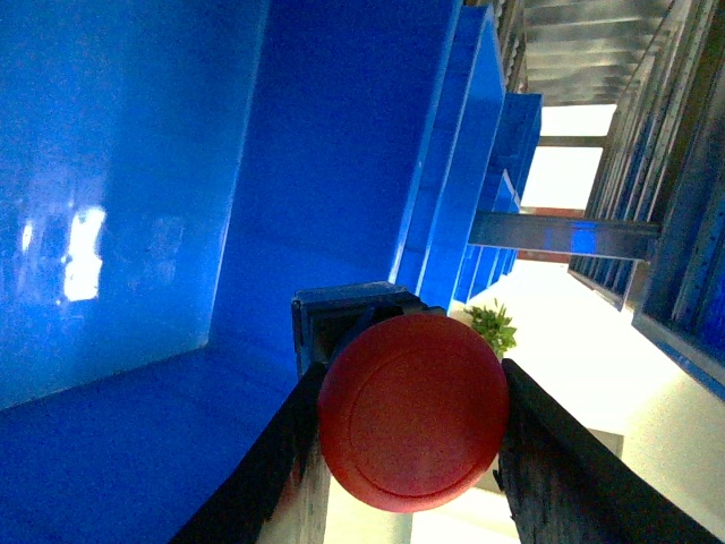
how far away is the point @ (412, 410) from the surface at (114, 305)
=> 29.5 centimetres
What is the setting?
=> Indoors, beside blue shelving or panels
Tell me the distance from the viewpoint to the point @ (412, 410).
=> 8.2 centimetres
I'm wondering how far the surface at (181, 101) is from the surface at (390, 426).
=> 32.5 centimetres
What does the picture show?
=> A gripper with black ridged fingers is in front of a round, dark red object, beside glossy blue panels, with a bright floor and a green plant in the background.
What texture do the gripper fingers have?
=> Ridged, with parallel grooves
